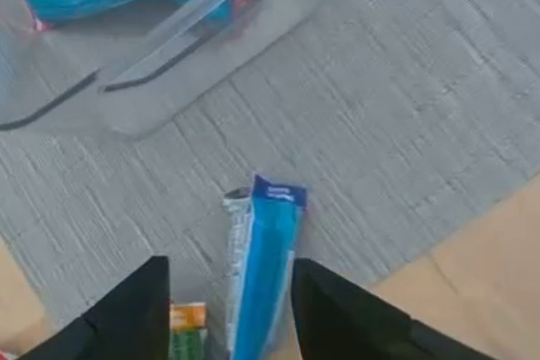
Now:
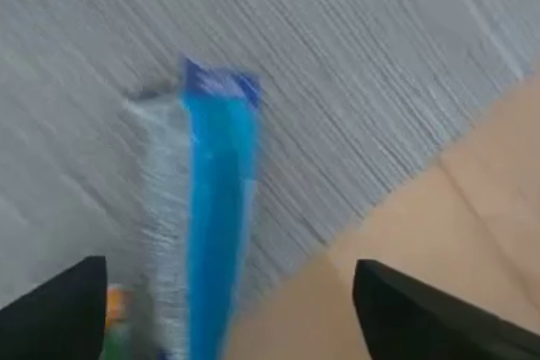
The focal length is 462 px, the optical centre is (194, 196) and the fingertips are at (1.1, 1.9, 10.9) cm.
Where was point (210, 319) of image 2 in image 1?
[258, 329]
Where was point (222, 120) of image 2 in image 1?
[274, 210]
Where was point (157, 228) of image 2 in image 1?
[233, 271]
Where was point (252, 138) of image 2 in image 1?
[295, 225]
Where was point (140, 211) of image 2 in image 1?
[224, 261]
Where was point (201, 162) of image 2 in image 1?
[256, 233]
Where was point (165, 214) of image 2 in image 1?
[236, 262]
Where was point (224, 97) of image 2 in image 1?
[276, 197]
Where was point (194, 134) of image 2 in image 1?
[255, 216]
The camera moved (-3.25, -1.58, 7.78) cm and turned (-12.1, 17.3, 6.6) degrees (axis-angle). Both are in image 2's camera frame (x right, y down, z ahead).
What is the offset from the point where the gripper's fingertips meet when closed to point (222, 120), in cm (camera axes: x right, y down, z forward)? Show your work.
Match in image 1: (274, 210)
Lens distortion: small
With the camera's turn undone = (274, 210) rotated by (12.1, -17.3, -6.6) degrees = (129, 110)
Parallax in x = 129 - 222 = -93 px
Pixels from centre = 129 - 194 = -65 px
Depth = (focal length * move right - pixels from centre * move ahead) / parallax = (462 * (-3.25) - (-65) * 7.78) / (-93) = (-1501.5 - (-505.7)) / (-93) = -995.8 / (-93) = 10.7 cm
Right of the camera = (x - centre x) * depth / focal length = (222 - 194) * 10.7 / 462 = 0.6 cm
Down from the camera = (y - centre y) * depth / focal length = (120 - 196) * 10.7 / 462 = -1.8 cm
Offset = (right, down, depth) - fingertips = (0.6, -1.8, 10.7) - (1.1, 1.9, 10.9) = (-0.5, -3.7, -0.2) cm
Would the fingertips close on that exact spot? no
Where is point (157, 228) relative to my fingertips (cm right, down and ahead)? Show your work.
Match in image 1: (233, 271)
Lens distortion: small
With the camera's turn undone = (233, 271) rotated by (12.1, -17.3, -6.6) degrees = (95, 176)
Parallax in x = 95 - 157 = -62 px
Pixels from centre = 95 - 194 = -99 px
Depth = (focal length * move right - pixels from centre * move ahead) / parallax = (462 * (-3.25) - (-99) * 7.78) / (-62) = (-1501.5 - (-770.22)) / (-62) = -731.28 / (-62) = 11.8 cm
Right of the camera = (x - centre x) * depth / focal length = (157 - 194) * 11.8 / 462 = -0.9 cm
Down from the camera = (y - centre y) * depth / focal length = (228 - 196) * 11.8 / 462 = 0.8 cm
Offset = (right, down, depth) - fingertips = (-0.9, 0.8, 11.8) - (1.1, 1.9, 10.9) = (-2.0, -1.1, 0.9) cm
Would the fingertips close on that exact spot? maybe
